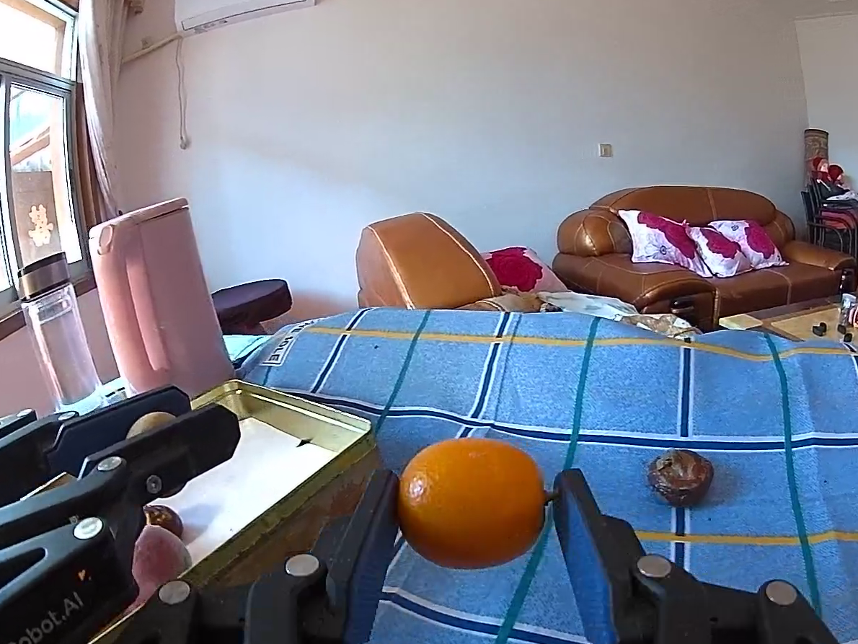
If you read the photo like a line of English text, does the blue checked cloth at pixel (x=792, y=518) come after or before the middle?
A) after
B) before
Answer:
A
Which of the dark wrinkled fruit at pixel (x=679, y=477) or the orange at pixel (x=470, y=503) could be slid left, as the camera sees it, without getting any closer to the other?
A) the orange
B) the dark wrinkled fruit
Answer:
A
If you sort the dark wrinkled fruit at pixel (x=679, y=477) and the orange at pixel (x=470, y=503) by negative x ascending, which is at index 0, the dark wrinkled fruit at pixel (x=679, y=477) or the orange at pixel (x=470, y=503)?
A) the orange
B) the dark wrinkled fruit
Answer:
B
